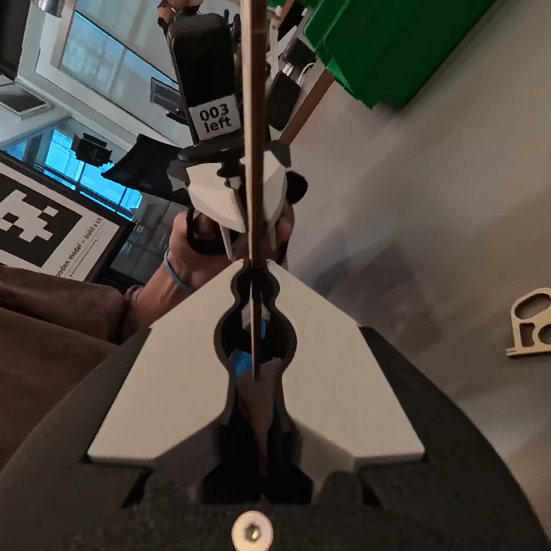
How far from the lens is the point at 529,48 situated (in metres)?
0.24

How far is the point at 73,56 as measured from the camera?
14.408 feet

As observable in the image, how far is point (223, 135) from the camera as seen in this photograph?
30.1 centimetres

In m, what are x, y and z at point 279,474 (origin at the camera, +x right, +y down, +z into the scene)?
(0.001, 0.136, 0.224)

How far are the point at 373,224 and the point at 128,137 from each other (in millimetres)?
5297

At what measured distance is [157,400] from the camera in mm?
71

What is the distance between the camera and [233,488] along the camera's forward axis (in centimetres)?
24.6

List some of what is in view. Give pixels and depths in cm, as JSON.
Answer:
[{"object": "sheet", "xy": [254, 87], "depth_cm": 9.0}]

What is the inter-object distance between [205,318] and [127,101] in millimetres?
5544

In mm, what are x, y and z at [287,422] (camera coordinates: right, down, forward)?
(2, 31, 68)

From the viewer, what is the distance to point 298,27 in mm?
1558

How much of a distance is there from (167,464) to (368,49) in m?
0.36

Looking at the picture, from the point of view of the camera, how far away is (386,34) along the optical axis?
315 mm

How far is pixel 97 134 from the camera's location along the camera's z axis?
4680 mm

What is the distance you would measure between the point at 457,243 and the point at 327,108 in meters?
0.46
